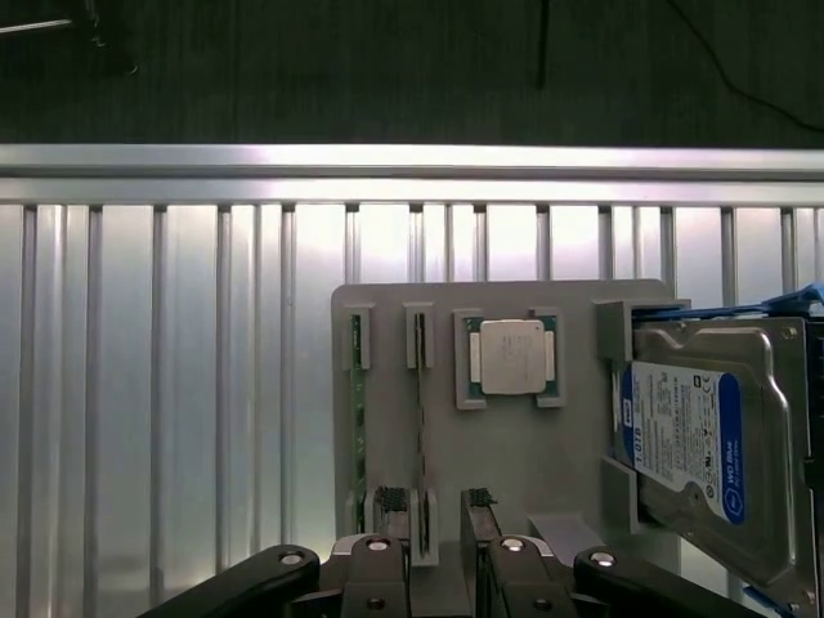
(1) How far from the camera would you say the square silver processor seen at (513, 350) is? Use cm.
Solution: 29 centimetres or so.
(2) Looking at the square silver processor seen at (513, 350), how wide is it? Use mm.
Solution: 38 millimetres
